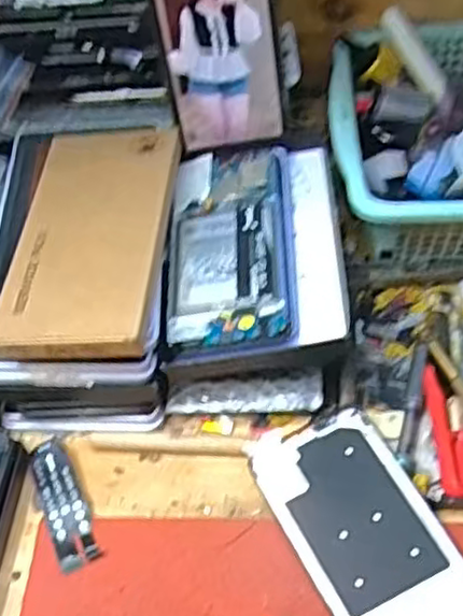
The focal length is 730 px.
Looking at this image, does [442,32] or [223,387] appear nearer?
[223,387]

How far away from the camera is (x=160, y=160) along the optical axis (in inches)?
18.12

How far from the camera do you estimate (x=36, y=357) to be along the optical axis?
0.388 metres

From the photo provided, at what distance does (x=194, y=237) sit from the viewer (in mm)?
454

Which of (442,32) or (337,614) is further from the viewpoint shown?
(442,32)

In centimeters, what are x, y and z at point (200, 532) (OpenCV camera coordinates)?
(-1.7, 12.5, 39.4)

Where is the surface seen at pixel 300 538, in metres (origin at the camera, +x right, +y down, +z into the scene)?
(0.037, 0.122, 0.375)

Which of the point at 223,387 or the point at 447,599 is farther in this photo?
the point at 223,387

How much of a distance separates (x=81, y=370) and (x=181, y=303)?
2.67 inches

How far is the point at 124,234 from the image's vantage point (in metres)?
0.422

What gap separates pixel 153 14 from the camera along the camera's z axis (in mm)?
466

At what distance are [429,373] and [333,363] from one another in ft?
0.184

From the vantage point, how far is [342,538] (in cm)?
37.0

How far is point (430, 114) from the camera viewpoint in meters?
0.523

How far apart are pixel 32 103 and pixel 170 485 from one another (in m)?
0.273

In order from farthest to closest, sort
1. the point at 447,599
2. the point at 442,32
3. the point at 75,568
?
the point at 442,32
the point at 75,568
the point at 447,599

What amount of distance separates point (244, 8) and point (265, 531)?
1.000ft

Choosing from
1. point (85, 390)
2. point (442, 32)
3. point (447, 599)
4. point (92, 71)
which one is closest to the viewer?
point (447, 599)

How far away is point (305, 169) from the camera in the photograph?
1.630 feet

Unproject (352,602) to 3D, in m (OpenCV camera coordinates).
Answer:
(0.061, 0.147, 0.350)

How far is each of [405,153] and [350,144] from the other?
68 mm

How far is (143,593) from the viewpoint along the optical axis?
14.63 inches

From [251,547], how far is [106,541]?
0.268 feet
